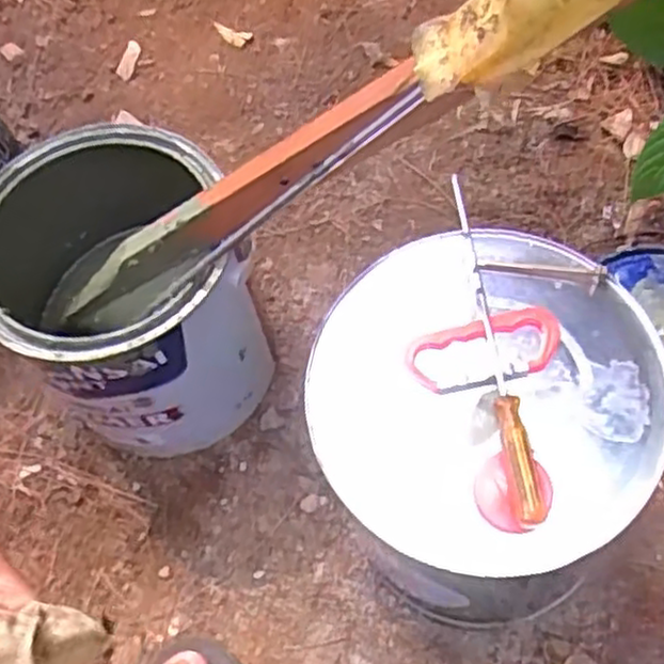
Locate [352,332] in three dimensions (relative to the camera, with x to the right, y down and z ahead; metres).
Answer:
(0.012, 0.000, 0.432)

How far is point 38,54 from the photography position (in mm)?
829

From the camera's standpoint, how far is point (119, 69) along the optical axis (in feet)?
2.660

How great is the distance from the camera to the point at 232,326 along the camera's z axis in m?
0.520

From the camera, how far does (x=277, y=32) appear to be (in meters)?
0.803

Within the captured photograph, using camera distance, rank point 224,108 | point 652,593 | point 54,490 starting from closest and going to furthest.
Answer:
point 652,593 → point 54,490 → point 224,108

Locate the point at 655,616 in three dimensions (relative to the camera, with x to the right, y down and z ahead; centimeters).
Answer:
(21.8, 19.0, 54.0)

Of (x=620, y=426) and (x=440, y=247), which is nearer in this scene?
(x=620, y=426)

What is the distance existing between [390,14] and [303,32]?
0.302 feet

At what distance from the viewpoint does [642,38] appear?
55.8cm

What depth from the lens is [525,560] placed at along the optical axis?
1.237 ft

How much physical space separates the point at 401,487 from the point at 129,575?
28.3 cm

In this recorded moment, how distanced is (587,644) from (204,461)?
30.1cm

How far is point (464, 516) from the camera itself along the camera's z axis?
39.0cm

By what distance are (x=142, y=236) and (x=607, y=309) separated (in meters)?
0.278

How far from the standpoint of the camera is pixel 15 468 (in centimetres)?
63.5

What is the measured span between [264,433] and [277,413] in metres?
0.018

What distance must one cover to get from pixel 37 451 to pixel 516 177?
463 mm

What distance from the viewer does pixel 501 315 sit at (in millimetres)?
432

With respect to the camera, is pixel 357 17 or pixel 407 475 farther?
pixel 357 17

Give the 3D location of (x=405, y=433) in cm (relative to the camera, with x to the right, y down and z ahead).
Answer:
(3.8, 5.2, 41.2)

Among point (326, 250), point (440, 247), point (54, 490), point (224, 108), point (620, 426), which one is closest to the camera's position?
point (620, 426)

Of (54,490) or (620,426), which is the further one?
(54,490)
